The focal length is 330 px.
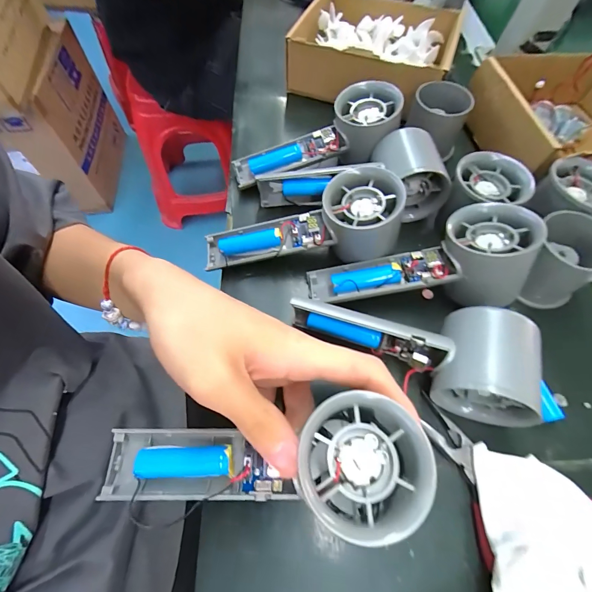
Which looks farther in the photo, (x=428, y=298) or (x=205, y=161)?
(x=205, y=161)

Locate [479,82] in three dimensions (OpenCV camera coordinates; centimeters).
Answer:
(18.0, -20.9, 32.0)

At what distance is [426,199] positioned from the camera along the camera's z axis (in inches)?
10.99

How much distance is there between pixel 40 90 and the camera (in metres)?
0.883

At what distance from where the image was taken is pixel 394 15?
36.2 centimetres

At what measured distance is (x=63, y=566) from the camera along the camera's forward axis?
26.0 centimetres

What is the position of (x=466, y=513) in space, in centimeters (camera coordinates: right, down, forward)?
(10.2, 13.0, 19.5)

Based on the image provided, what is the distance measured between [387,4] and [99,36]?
4.185ft

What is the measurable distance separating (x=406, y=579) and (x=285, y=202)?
0.280 meters

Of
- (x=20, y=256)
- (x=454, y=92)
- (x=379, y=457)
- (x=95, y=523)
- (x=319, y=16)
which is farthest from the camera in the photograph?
(x=319, y=16)

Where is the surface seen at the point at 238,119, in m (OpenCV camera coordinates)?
(-0.062, -0.189, 0.348)

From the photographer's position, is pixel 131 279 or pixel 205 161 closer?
pixel 131 279

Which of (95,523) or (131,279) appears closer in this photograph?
(131,279)

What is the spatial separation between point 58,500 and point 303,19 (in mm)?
523

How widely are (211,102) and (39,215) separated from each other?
55.7 cm

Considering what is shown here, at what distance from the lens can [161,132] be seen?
0.903 metres

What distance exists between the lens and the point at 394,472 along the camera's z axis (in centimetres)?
14.2

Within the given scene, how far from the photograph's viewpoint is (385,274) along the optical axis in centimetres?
23.9

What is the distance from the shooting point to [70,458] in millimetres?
274

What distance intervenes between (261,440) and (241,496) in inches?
1.61

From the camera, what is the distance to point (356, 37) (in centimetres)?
38.4

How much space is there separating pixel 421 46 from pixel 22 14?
42.25 inches

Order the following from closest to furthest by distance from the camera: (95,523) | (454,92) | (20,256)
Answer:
(20,256)
(95,523)
(454,92)
